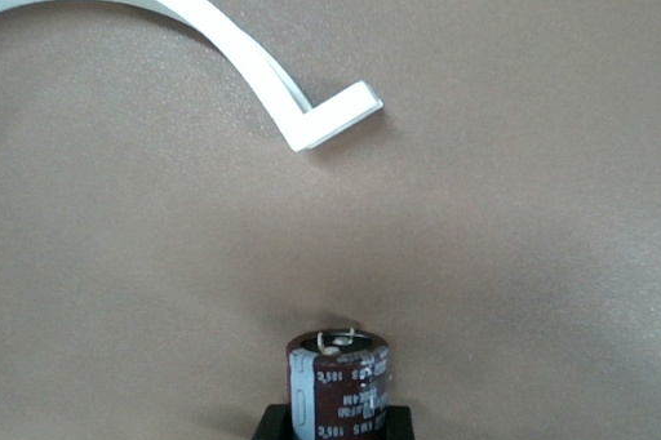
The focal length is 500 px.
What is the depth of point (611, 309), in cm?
16.5
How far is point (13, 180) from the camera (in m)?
0.156
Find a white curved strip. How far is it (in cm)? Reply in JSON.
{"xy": [262, 71], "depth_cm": 12.9}
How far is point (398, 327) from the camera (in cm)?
16.5
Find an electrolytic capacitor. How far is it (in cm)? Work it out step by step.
Location: (340, 400)
Opposite edges: (291, 418), (385, 418)
Apparent size = 385 - 291 = 94 px
True size: about 2.7 cm
Depth = focal length * true size / apparent size = 500 * 2.7 / 94 = 14.4 cm
